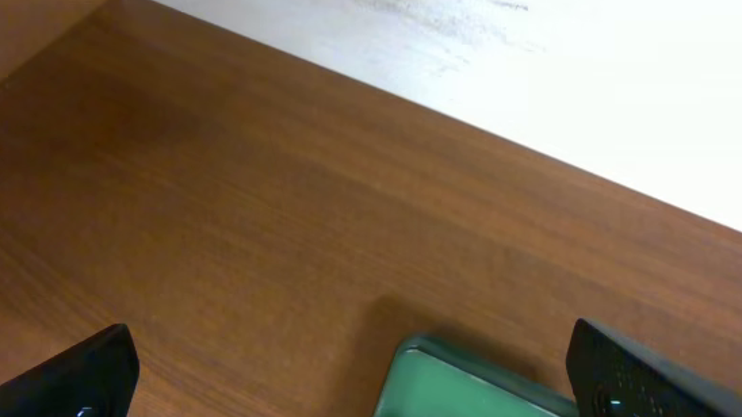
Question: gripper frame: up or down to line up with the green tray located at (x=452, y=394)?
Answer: The gripper should go down.

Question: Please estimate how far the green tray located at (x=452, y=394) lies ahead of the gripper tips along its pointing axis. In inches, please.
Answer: 7.9 in or so.

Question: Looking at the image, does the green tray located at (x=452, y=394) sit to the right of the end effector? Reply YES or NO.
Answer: YES

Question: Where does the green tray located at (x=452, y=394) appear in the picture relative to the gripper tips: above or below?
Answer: In the picture, the green tray located at (x=452, y=394) is below the gripper tips.

